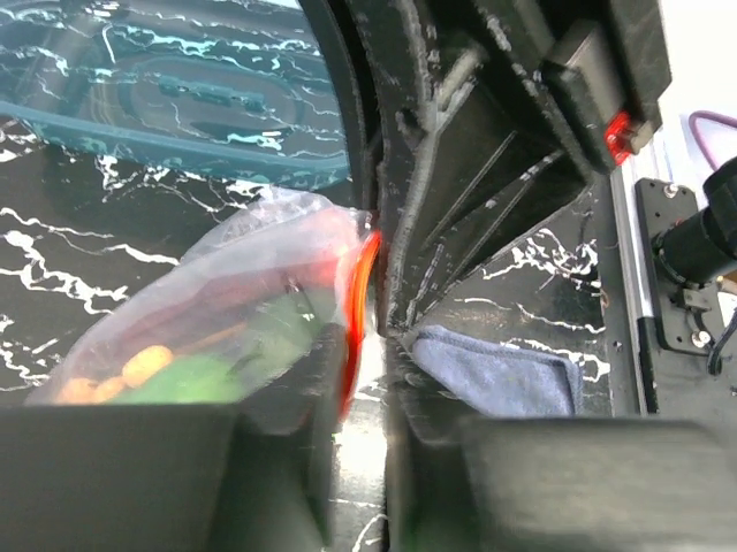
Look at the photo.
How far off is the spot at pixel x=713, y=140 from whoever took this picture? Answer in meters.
about 0.559 m
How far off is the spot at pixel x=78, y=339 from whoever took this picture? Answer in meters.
about 0.339 m
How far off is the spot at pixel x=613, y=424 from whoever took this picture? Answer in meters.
about 0.035 m
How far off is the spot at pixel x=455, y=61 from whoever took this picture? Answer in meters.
about 0.090 m
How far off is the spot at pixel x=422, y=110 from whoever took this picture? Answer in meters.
about 0.092 m
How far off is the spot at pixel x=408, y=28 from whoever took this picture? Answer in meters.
about 0.078 m
